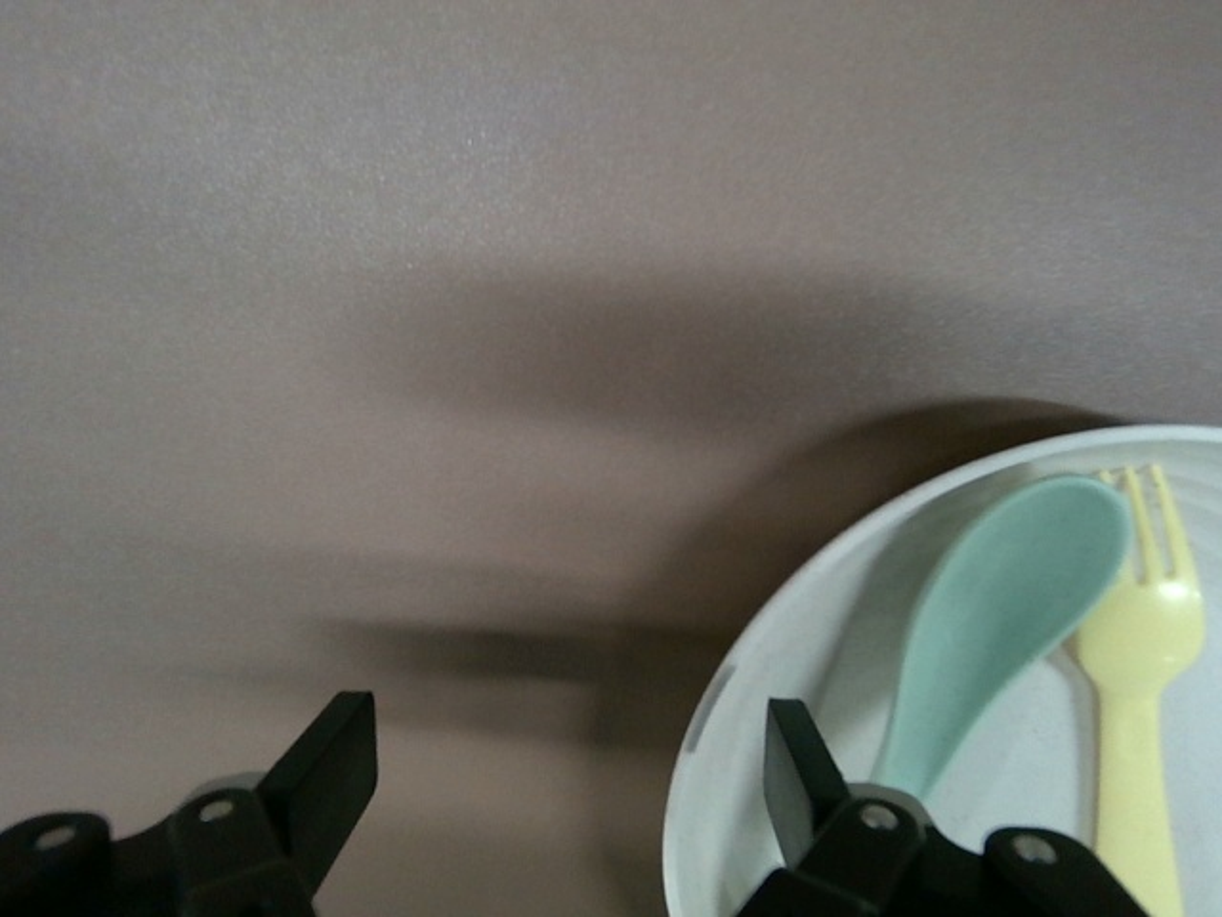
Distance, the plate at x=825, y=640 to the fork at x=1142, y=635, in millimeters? 72 mm
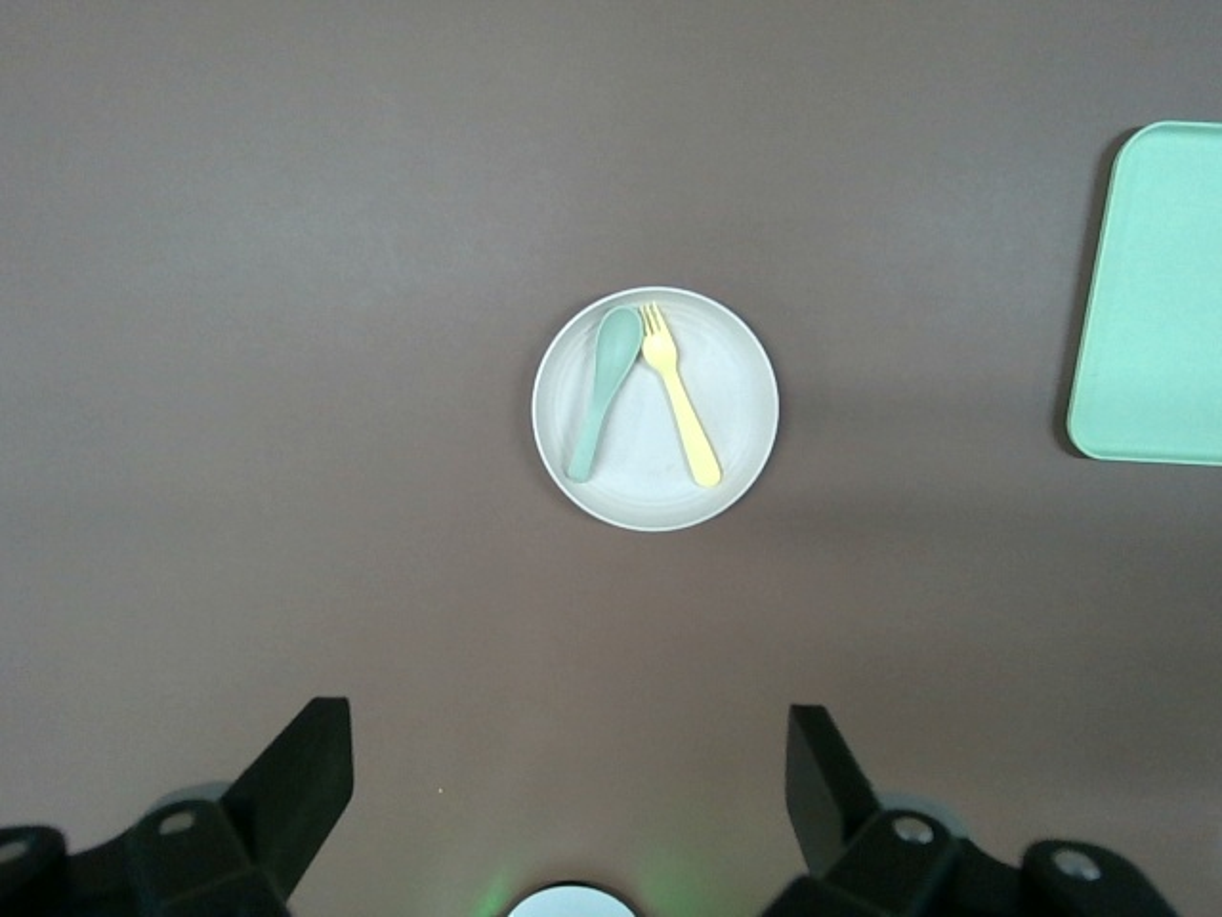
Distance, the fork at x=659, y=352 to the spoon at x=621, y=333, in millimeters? 34 mm
